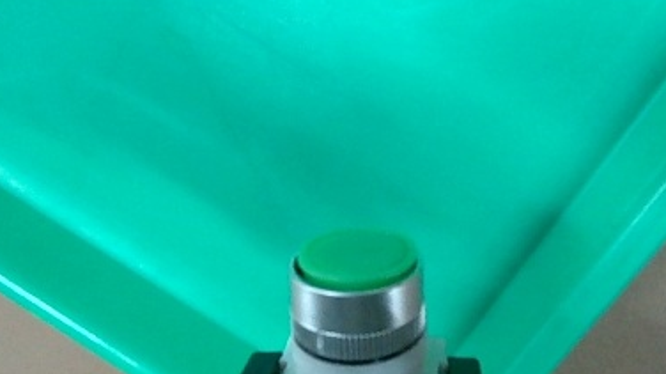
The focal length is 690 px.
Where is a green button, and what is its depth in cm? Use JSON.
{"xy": [348, 261], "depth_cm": 13.4}
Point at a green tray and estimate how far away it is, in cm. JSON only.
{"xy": [193, 2], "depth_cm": 21.4}
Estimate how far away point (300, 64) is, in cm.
21.3
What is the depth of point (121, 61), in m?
0.23
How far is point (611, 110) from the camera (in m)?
0.20
